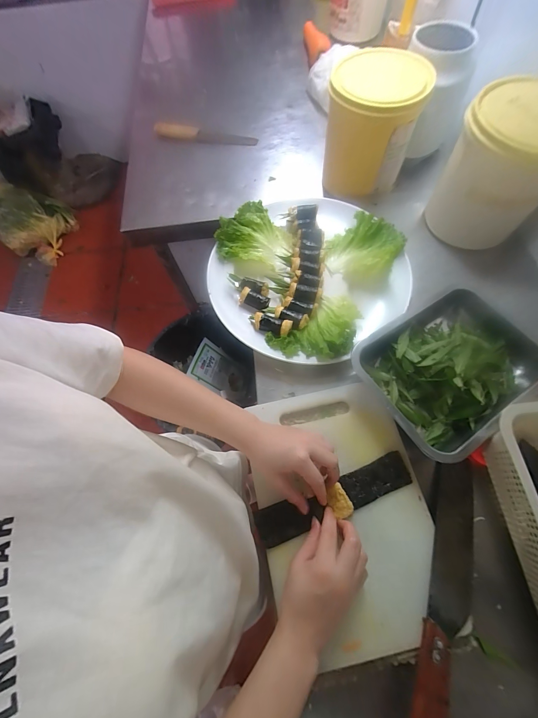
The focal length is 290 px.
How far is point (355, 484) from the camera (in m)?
0.376
